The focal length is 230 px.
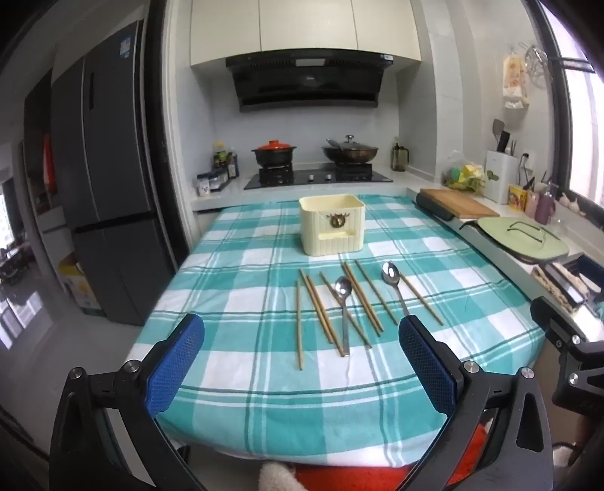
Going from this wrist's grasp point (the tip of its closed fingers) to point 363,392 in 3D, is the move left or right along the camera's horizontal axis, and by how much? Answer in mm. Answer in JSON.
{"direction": "right", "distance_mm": 86}

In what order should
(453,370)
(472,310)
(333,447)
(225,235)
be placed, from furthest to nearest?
(225,235)
(472,310)
(333,447)
(453,370)

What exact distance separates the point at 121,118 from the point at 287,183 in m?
0.913

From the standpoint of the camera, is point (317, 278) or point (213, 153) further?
point (213, 153)

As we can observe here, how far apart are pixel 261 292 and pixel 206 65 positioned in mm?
1229

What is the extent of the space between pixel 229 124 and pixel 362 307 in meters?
1.438

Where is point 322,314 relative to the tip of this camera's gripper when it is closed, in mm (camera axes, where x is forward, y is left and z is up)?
(282, -40, -82)

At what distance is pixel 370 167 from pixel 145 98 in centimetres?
119.3

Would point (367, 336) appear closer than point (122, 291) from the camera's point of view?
Yes

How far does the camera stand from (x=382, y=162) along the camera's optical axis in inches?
58.89

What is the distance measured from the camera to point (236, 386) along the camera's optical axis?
28.2 cm

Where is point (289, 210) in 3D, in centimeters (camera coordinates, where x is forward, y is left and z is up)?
(92.5, 4.2, 15.7)

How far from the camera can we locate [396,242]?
2.112 feet

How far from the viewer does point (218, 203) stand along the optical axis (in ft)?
3.298

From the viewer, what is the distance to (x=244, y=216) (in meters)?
0.907

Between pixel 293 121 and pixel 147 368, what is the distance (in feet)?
5.130

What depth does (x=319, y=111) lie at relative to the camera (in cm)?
132.7

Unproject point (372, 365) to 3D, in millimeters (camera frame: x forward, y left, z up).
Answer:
(303, -106, -171)

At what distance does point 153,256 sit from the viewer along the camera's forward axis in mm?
1043

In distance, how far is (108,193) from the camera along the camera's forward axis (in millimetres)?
879

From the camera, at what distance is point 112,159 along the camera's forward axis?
80.2cm

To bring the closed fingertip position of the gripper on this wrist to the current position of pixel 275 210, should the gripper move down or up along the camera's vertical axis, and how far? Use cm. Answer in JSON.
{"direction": "up", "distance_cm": 19.7}

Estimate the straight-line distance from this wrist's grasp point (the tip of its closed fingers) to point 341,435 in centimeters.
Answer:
21.3

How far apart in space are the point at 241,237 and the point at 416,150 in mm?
1158

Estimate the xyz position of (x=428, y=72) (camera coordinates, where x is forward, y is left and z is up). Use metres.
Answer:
(0.835, -0.689, 0.956)

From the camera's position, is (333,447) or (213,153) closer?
(333,447)

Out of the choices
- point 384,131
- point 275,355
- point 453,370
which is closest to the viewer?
point 453,370
